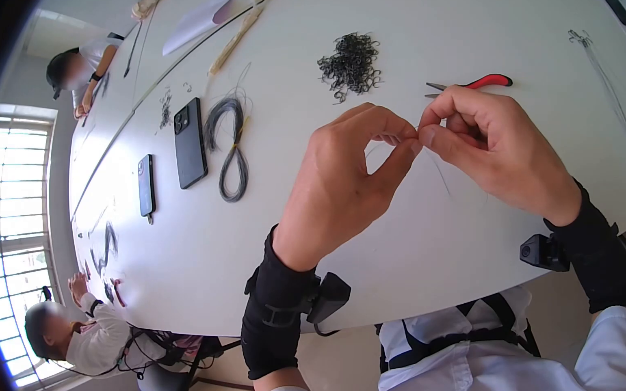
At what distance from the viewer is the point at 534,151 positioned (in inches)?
4.39

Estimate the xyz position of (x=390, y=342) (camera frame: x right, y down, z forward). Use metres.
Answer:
(0.146, 0.297, 0.422)

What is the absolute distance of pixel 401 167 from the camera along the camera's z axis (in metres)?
0.18

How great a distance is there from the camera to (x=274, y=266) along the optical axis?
0.19 meters

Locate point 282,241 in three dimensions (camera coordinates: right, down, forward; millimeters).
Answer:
(-24, 34, 187)

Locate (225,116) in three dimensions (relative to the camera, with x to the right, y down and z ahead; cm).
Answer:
(-15.0, -13.2, 38.7)

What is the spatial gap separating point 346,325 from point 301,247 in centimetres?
19.9

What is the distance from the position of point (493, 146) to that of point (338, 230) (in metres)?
0.13

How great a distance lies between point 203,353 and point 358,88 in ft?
3.52

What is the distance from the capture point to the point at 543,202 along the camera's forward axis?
0.12 metres

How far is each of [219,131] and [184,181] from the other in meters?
0.11

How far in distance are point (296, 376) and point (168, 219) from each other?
0.40m

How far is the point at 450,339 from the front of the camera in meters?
0.33

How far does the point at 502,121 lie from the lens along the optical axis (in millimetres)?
121

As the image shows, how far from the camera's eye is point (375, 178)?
0.569ft

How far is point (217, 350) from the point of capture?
856mm

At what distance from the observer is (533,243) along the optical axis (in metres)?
0.17
